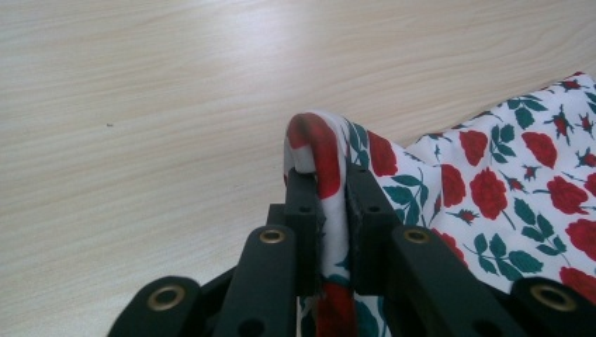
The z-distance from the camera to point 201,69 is 25.4 centimetres.
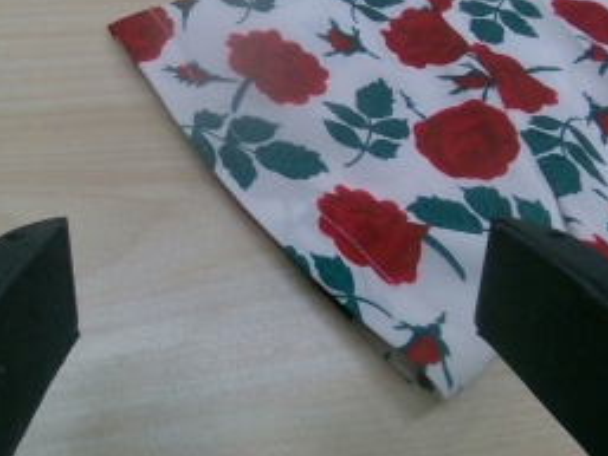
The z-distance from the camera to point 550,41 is 22.2 centimetres.
